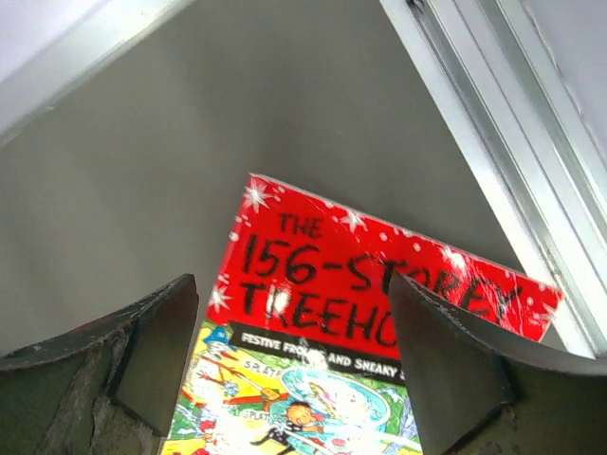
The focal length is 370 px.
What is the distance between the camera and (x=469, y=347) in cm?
8.1

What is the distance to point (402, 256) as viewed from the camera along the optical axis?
153mm

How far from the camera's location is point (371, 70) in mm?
159

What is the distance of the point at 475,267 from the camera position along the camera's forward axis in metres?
0.15

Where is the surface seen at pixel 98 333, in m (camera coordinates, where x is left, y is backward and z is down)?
(0.048, -0.086, 0.024)

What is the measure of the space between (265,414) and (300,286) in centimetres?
6.2

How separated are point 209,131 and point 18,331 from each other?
157mm

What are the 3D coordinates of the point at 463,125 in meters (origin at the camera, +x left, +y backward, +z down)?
(-0.068, -0.157, -0.045)

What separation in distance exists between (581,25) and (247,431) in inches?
8.65

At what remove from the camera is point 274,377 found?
165mm

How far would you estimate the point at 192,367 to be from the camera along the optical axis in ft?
0.55

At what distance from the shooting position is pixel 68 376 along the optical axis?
65 mm

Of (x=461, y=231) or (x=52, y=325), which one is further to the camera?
(x=52, y=325)

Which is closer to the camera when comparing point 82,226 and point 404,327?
point 404,327

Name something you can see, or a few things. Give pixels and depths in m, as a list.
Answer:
- book (370, 314): 0.157 m

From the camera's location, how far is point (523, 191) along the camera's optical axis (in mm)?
155

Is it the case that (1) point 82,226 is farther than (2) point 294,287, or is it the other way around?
(1) point 82,226

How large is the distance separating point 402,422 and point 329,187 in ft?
0.36
